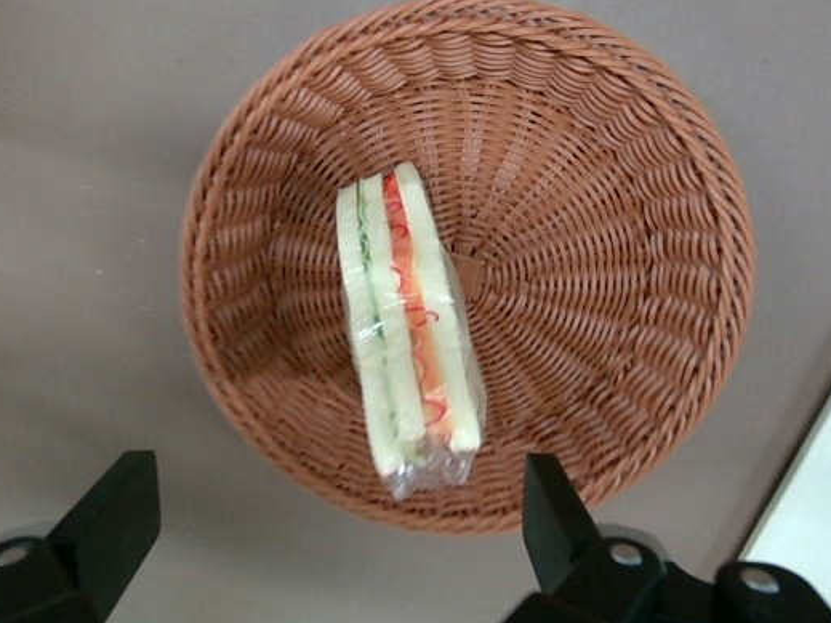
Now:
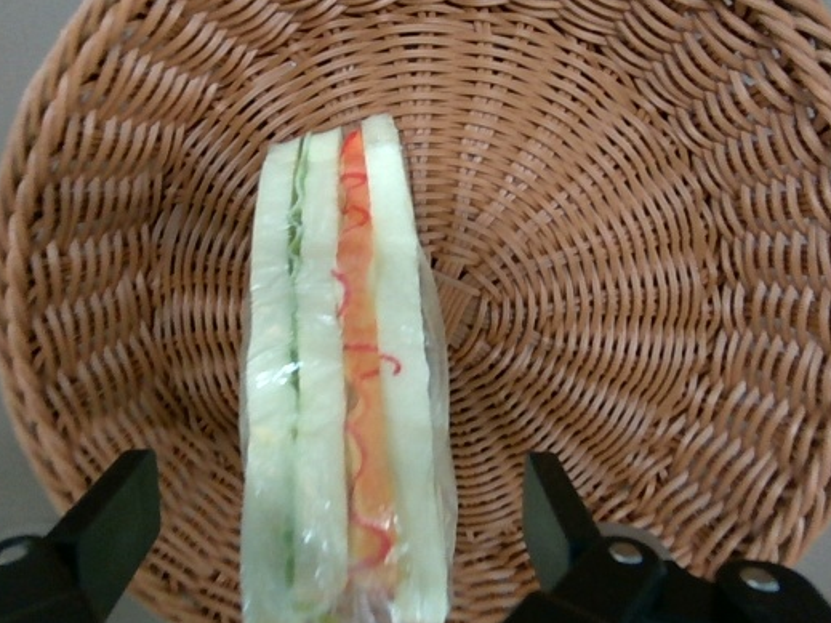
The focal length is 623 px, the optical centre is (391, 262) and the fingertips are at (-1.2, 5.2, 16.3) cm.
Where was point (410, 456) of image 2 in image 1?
[450, 363]
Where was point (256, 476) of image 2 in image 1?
[368, 386]
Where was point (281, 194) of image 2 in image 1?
[351, 222]
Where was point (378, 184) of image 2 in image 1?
[410, 209]
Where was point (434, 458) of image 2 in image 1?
[464, 363]
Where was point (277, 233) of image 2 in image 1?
[354, 247]
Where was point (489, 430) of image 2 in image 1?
[506, 350]
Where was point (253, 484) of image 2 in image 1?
[367, 390]
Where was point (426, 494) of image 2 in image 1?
[462, 382]
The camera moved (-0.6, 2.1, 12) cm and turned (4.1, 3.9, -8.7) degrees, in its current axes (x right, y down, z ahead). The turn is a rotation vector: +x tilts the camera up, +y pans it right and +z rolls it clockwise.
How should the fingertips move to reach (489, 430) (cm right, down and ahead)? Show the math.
Same point in image 1: (506, 350)
Lens distortion: small
Without the rotation = (506, 350) rotated by (-4.1, -3.9, 8.7) degrees = (446, 408)
Disparity in x = 446 − 489 = -43 px
Pixels from centre = 446 − 391 = 55 px
Depth = (focal length × move right − pixels from centre × move ahead) / disparity = (623 × (-0.6) − 55 × 12) / (-43) = (-373.8 − 660) / (-43) = -1033.8 / (-43) = 24.0 cm
Right of the camera = (x − centre x) × depth / focal length = (489 − 391) × 24.0 / 623 = 3.8 cm
Down from the camera = (y − centre y) × depth / focal length = (430 − 262) × 24.0 / 623 = 6.5 cm
Offset = (right, down, depth) − fingertips = (3.8, 6.5, 24.0) − (-1.2, 5.2, 16.3) = (5.0, 1.3, 7.7) cm
Would closing now pinch that exact spot? no
